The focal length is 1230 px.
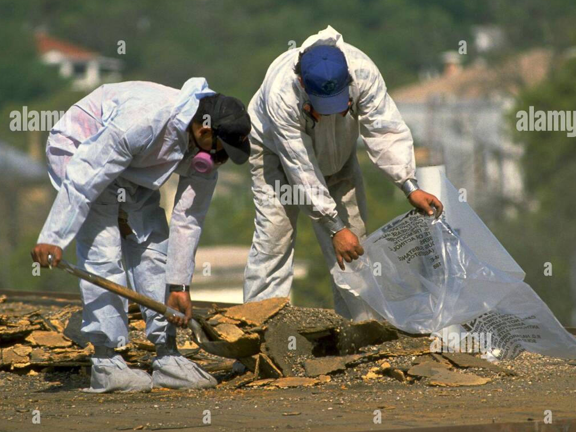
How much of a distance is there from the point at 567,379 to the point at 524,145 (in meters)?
38.7

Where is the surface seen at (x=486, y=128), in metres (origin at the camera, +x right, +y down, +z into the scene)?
(8.31, -3.66, 51.61)

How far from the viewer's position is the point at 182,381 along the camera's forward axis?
5365mm

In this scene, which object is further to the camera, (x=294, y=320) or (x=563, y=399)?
(x=294, y=320)

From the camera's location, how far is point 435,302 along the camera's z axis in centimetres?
558

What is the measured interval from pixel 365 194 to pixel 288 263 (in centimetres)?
60

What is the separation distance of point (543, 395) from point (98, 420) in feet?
5.67

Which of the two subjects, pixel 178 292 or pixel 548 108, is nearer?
pixel 178 292

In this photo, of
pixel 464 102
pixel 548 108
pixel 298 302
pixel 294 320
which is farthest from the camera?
pixel 464 102

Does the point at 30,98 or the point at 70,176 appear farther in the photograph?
the point at 30,98

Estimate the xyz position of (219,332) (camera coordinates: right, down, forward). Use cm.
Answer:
(-30, 51, 538)

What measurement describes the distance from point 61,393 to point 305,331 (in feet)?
3.68

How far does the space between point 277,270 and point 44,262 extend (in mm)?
1410

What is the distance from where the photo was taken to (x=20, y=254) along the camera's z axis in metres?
38.2

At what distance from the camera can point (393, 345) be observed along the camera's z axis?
18.9ft

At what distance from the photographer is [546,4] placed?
258 ft

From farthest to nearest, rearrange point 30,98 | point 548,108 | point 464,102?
1. point 30,98
2. point 464,102
3. point 548,108

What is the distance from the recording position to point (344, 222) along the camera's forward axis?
6.00 m

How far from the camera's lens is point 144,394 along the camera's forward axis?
5241 millimetres

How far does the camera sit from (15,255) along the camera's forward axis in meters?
39.1

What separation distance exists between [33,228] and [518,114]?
1754 centimetres

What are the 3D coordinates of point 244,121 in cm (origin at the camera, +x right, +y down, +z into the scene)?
(-18, -38, 494)

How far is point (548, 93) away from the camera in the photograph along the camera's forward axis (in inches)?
1684
